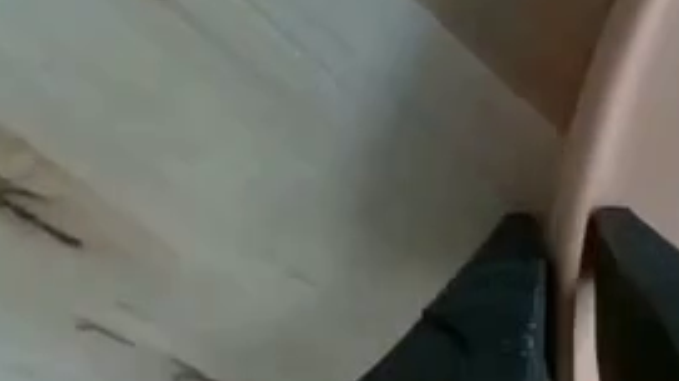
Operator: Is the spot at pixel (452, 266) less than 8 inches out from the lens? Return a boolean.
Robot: True
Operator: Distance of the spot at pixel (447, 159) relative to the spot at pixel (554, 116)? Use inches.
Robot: 0.6 inches
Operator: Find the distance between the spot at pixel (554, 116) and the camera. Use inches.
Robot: 4.2 inches
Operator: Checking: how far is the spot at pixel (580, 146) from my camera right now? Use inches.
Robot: 4.1 inches
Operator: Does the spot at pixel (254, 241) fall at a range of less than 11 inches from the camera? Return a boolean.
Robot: True
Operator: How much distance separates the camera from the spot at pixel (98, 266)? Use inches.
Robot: 4.5 inches
